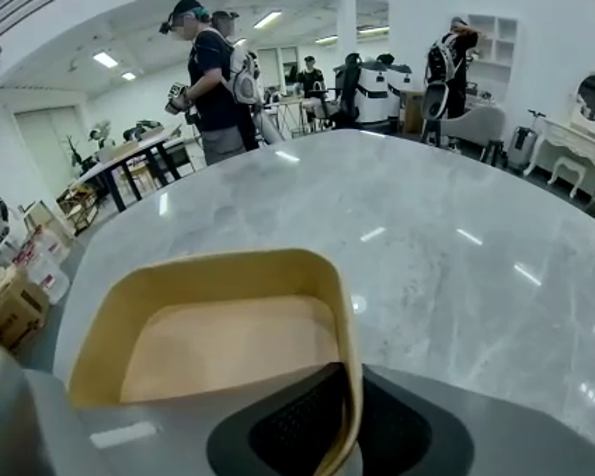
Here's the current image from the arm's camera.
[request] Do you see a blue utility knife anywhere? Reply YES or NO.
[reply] NO
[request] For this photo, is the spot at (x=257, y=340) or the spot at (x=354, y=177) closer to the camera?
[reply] spot at (x=257, y=340)
